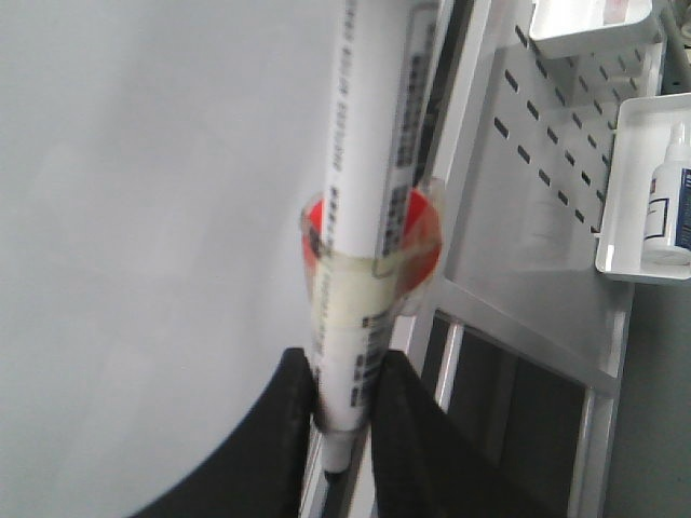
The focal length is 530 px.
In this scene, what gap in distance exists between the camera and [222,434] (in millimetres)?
216

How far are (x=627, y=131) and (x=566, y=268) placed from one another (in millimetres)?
197

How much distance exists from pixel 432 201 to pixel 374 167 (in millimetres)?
27

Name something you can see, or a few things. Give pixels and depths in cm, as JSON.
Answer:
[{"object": "white bottle", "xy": [669, 200], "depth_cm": 49.9}]

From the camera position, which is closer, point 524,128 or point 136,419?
point 136,419

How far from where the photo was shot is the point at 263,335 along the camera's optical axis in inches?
9.11

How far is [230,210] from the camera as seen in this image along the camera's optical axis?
220mm

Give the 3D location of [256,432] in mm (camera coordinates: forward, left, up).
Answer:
(80, 13, -29)

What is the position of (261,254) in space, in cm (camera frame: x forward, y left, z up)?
(23.1, 3.7, -0.7)

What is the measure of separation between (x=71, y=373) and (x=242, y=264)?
0.074 metres

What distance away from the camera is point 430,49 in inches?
3.24

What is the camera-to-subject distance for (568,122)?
0.484m

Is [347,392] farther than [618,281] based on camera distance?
No

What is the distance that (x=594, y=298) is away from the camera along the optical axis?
53.8 cm

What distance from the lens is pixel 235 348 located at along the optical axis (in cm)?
22.0

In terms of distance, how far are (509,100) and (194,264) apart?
286mm

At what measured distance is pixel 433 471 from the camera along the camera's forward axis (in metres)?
0.071

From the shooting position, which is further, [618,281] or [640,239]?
[618,281]
